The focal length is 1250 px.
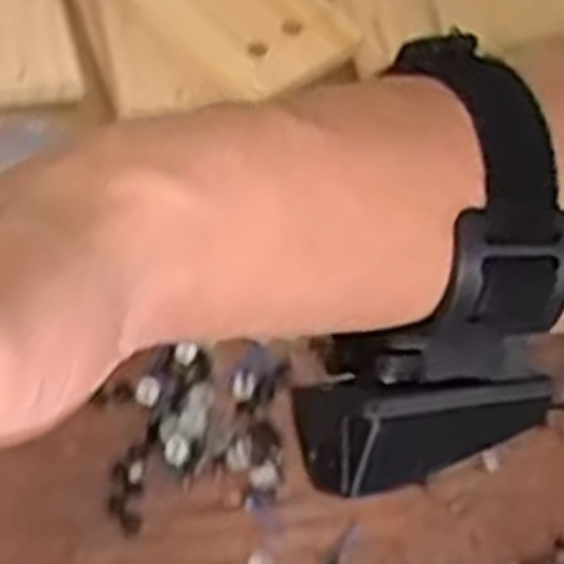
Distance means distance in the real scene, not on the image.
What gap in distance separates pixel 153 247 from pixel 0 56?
58.2cm

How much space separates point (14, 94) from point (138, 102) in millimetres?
78

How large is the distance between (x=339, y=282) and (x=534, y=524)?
1.575ft

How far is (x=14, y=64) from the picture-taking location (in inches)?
31.17

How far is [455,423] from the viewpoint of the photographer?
0.33 meters

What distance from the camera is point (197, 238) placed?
0.820 ft

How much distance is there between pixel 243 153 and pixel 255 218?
0.54 inches

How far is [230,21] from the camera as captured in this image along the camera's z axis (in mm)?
803

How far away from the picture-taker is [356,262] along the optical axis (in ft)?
0.92

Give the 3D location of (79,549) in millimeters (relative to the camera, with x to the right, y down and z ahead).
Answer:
(-120, 158, 731)

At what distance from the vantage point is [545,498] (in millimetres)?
724

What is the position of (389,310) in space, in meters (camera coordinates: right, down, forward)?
(0.025, 0.007, 0.295)

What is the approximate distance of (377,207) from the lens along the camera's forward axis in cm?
28.0

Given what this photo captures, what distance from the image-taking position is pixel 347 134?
275 mm

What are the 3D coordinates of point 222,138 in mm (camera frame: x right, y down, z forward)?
(-12, -30, 258)

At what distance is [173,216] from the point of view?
0.25 metres
